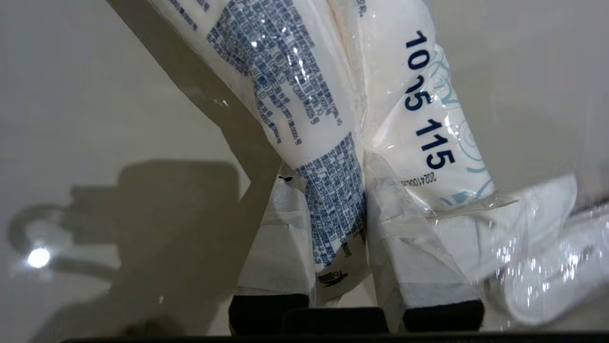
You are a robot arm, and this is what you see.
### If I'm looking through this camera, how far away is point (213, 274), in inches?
Depth: 13.4 inches.

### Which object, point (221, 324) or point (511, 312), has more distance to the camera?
Point (511, 312) lies farther out.

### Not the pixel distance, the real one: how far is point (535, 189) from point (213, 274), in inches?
The distance is about 15.8 inches.

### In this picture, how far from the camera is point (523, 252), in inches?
About 15.3 inches from the camera.

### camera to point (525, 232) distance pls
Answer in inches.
About 15.2 inches.

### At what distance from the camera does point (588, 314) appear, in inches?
About 16.0 inches from the camera.

